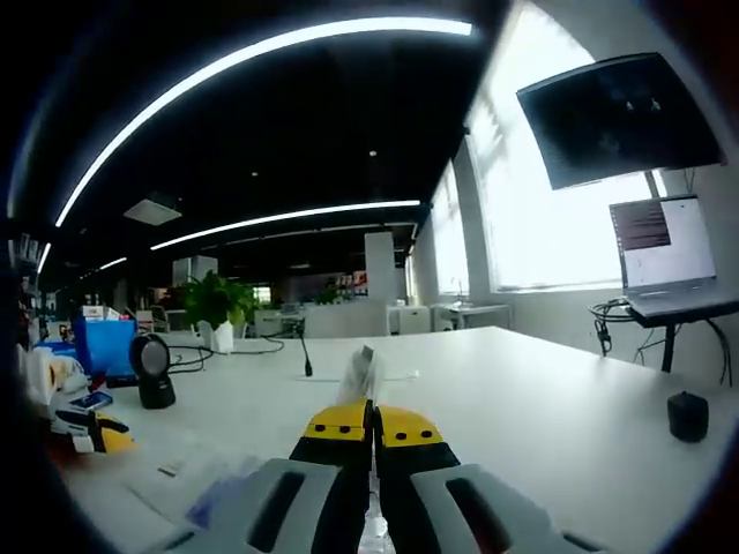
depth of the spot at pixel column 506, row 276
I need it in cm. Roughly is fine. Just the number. 180
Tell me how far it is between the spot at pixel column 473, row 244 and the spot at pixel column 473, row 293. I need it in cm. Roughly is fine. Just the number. 52
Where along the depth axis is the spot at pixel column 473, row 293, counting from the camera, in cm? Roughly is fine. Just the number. 244
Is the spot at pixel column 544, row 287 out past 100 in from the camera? No
